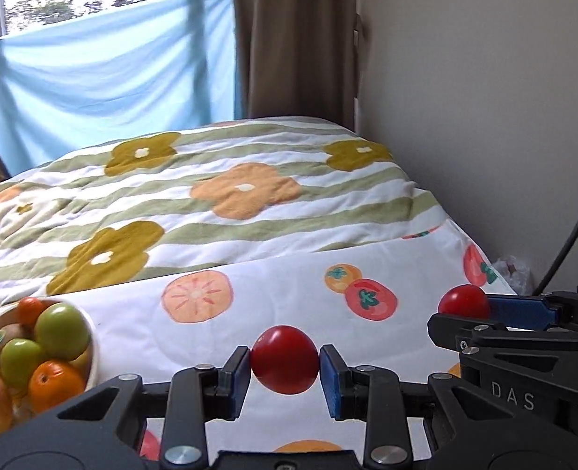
Input: Ranking the white bowl @ x=89, y=348 and the red cherry tomato @ x=284, y=365 by distance from the camera, which comes out farther? Return JSON.
Output: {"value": "white bowl"}
Input: Please determine whether pixel x=240, y=312 is closer to the camera than pixel x=193, y=412. Return JSON.
Output: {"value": false}
Input: I'd like to know which is nearer the camera: pixel x=71, y=147 or the fruit-print cloth @ x=273, y=311. Return JSON.
Output: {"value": "fruit-print cloth @ x=273, y=311"}
Input: Say whether pixel x=373, y=131 is located less than 300 cm from the camera that shot this. Return JSON.
Output: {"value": true}
Input: Between pixel x=521, y=418 and pixel x=322, y=82, what's closest to the camera? Return JSON.
Output: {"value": "pixel x=521, y=418"}
Input: Give me the range from the camera to pixel x=194, y=275. In cm, please. Return JSON.
Output: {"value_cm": 39.9}
Input: What distance is there between the white bowl @ x=89, y=348 and the red cherry tomato @ x=284, y=365? In cm, please. Return JSON.
Output: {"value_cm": 23.2}
